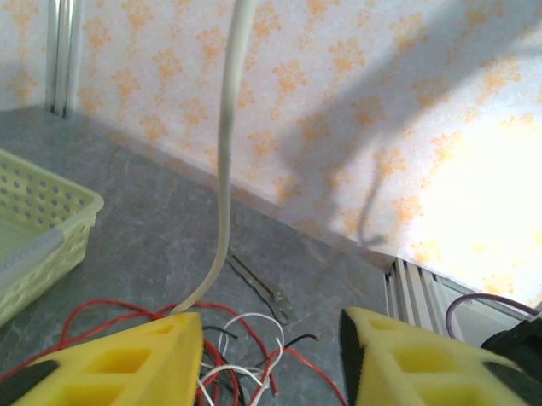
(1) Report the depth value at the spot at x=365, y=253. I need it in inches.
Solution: 25.6 in
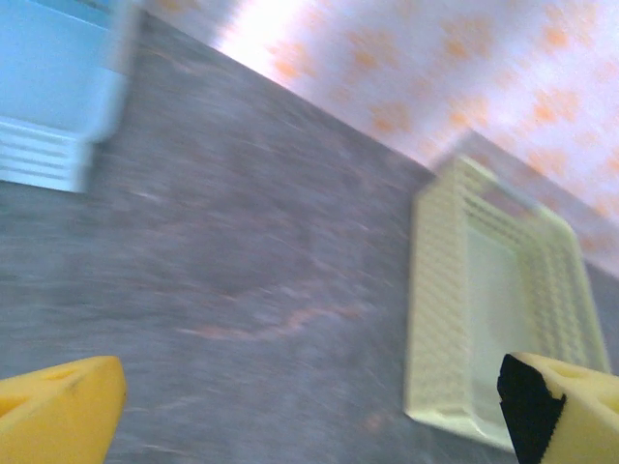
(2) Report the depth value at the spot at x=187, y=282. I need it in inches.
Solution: 12.1 in
